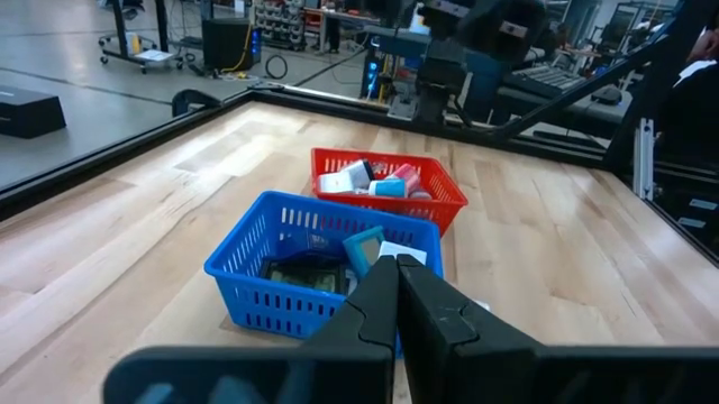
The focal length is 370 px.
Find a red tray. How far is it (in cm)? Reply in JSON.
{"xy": [438, 209], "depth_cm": 34.6}
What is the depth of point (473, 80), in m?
0.96
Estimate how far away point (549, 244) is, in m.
0.42
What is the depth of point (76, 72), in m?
3.39
